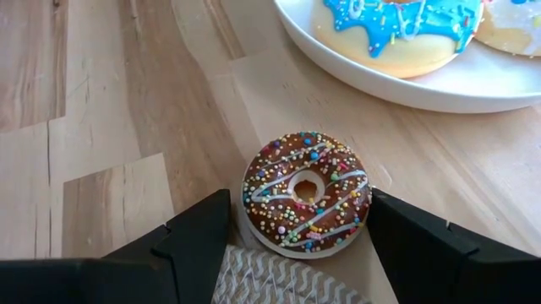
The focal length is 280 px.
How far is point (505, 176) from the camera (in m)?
0.116
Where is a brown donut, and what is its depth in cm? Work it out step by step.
Pixel: (307, 228)
Endpoints: (243, 195), (368, 195)
Size in pixels = 368 − 243 = 125 px
Actual size ≈ 4.5 cm
Depth = focal length × actual size / size in pixels = 280 × 4.5 / 125 = 10.1 cm
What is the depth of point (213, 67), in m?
0.155
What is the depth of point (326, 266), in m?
0.097
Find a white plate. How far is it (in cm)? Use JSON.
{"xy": [487, 83], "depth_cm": 13.6}
